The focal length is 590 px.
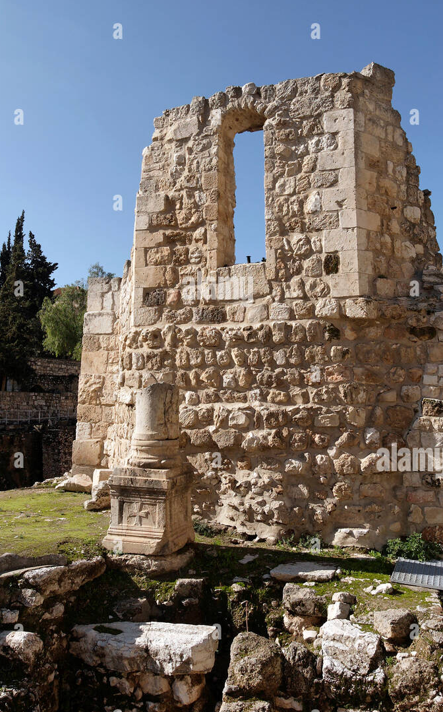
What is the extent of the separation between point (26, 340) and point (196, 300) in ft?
97.1

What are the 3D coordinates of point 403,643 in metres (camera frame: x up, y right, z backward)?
(-2.18, 1.38, -4.67)

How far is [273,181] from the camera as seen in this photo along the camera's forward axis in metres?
7.37

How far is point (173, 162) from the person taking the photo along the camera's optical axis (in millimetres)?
8004

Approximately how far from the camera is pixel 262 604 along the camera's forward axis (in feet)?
18.0

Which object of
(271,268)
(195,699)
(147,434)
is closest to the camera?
(195,699)

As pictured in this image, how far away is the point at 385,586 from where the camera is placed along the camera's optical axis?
17.7ft

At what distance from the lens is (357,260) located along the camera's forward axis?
6.79 m

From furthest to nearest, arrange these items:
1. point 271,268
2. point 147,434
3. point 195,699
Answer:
point 271,268
point 147,434
point 195,699

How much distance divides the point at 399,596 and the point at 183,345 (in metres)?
3.85

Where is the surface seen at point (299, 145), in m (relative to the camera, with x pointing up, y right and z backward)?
(2.62, 0.97, -7.25)

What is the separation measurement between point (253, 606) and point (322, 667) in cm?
98

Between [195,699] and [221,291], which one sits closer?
[195,699]

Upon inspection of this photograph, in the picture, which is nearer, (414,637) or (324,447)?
(414,637)

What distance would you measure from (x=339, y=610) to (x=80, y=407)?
20.1 feet

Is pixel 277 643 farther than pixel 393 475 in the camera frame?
No

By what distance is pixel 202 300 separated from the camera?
7637mm

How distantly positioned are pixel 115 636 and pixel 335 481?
293 centimetres

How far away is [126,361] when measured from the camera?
8410 mm

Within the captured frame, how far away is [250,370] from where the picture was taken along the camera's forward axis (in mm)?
7230

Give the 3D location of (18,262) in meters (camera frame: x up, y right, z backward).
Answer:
(6.79, -14.72, -42.47)

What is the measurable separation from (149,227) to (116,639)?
515 centimetres

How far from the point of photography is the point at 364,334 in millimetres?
6887
